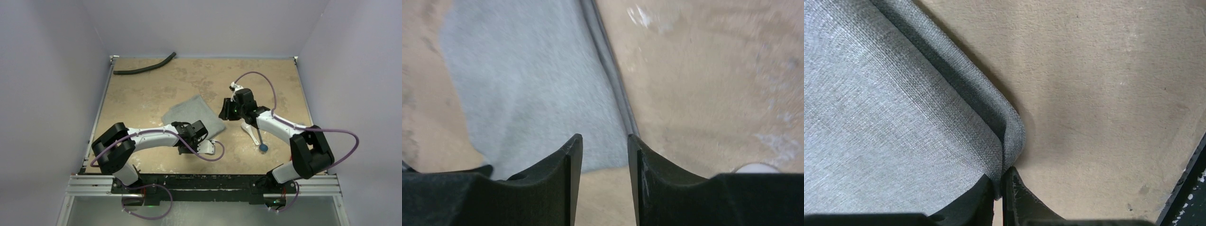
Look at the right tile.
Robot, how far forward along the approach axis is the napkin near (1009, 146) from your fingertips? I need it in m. 0.007 m
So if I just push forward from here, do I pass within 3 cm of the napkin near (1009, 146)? yes
